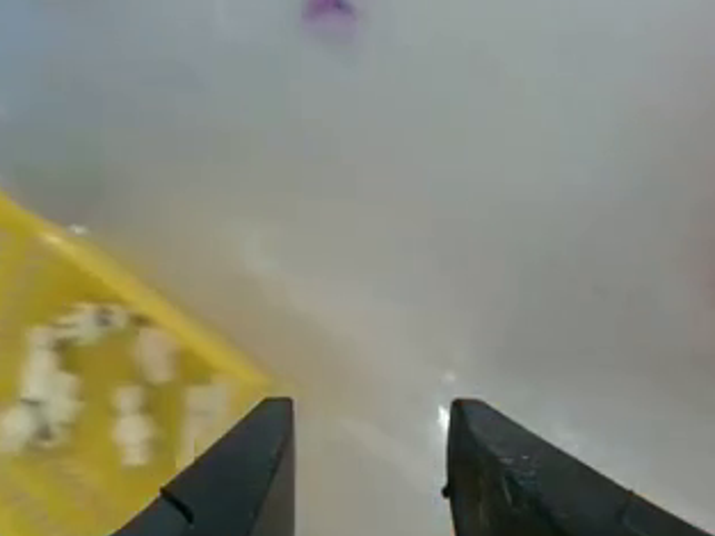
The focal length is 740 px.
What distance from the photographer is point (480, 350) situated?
27.5cm

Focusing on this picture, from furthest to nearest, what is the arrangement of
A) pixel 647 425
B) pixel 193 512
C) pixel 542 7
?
1. pixel 542 7
2. pixel 647 425
3. pixel 193 512

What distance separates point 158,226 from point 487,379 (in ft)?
0.51

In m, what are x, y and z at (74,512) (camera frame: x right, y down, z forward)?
(-0.118, 0.101, 0.296)

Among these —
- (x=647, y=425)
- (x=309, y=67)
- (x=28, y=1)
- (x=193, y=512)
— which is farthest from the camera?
(x=28, y=1)

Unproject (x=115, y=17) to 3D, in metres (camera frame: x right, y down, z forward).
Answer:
(-0.110, -0.113, 0.337)

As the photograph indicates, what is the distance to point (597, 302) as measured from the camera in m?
0.26

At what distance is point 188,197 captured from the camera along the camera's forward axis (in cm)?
31.8

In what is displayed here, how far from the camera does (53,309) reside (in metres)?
0.33

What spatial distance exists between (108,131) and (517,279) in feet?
0.63

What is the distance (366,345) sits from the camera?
289mm

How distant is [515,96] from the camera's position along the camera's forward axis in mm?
278

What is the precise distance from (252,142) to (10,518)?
178 millimetres

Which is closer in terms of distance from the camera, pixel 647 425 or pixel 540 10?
pixel 647 425

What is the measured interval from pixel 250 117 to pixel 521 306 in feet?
0.44

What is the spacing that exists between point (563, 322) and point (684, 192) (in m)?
0.06

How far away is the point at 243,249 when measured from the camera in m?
0.31

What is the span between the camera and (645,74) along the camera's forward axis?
265mm

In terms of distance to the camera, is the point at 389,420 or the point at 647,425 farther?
the point at 389,420

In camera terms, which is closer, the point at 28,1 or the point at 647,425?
the point at 647,425

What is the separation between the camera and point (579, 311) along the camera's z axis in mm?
265

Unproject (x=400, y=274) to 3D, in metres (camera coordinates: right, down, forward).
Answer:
(0.016, 0.003, 0.287)

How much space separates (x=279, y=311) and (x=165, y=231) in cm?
6.5
